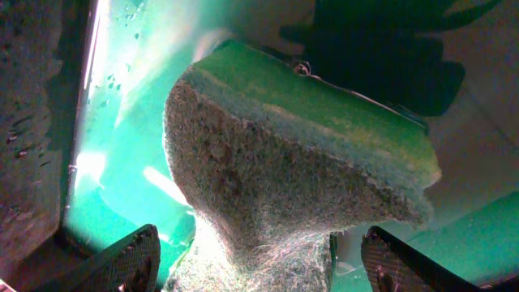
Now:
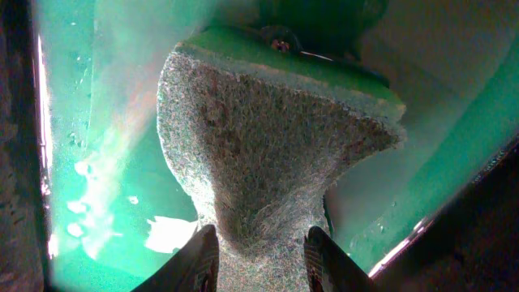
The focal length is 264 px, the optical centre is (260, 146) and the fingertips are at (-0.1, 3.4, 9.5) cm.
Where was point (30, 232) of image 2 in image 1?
[54, 175]
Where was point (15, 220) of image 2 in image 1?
[42, 162]
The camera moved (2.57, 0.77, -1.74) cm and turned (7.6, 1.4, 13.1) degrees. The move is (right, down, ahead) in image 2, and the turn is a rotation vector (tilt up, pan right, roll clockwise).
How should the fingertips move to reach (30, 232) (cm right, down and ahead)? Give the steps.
Match in image 1: (54, 175)
Lens distortion: small
Without the rotation = (54, 175) rotated by (-7.6, -1.4, -13.1) degrees = (52, 262)
Disparity in y = 262 - 232 = 30 px
Pixels from centre = 262 - 146 = 116 px
Depth = (focal length * move down - pixels from centre * move ahead) / disparity = (264 * 0.77 - 116 * (-1.74)) / 30 = (203.28 - (-201.84)) / 30 = 405.12 / 30 = 13.5 cm
Right of the camera = (x - centre x) * depth / focal length = (30 - 260) * 13.5 / 264 = -11.8 cm
Down from the camera = (y - centre y) * depth / focal length = (232 - 146) * 13.5 / 264 = 4.4 cm
From the fingertips = (right, down, depth) - fingertips = (-11.8, 4.4, 13.5) - (-0.1, 3.4, 9.5) = (-11.7, 1.0, 4.0) cm
If I closed now, would that point be between the fingertips? no
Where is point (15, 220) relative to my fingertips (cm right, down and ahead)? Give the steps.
Match in image 1: (42, 162)
Lens distortion: small
Without the rotation = (42, 162) rotated by (-7.6, -1.4, -13.1) degrees = (38, 251)
Disparity in y = 251 - 220 = 31 px
Pixels from centre = 251 - 146 = 105 px
Depth = (focal length * move down - pixels from centre * move ahead) / disparity = (264 * 0.77 - 105 * (-1.74)) / 31 = (203.28 - (-182.7)) / 31 = 385.98 / 31 = 12.5 cm
Right of the camera ≈ -11.8 cm
Down from the camera ≈ 3.5 cm
From the fingertips = (right, down, depth) - fingertips = (-11.8, 3.5, 12.5) - (-0.1, 3.4, 9.5) = (-11.7, 0.1, 3.0) cm
If I closed now, would that point be between the fingertips? no
